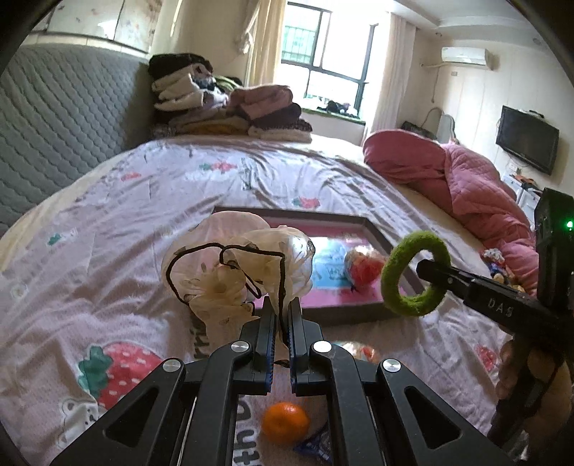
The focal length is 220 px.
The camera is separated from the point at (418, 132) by 2.459 m.
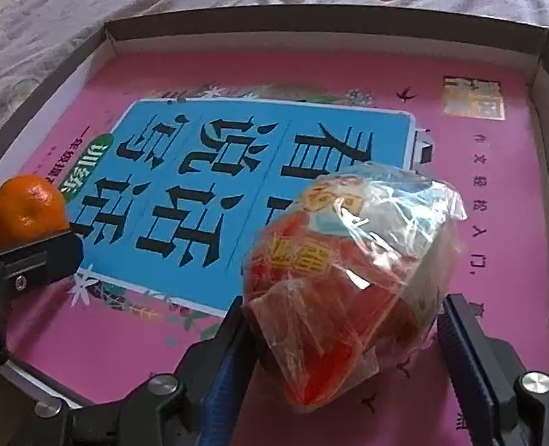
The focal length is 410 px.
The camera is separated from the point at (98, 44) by 0.266 m.
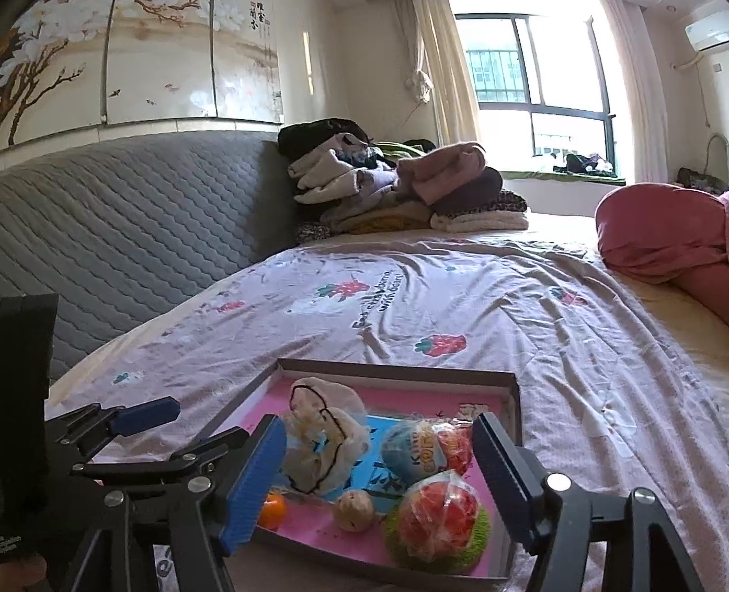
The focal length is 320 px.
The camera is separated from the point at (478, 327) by 0.464 m.
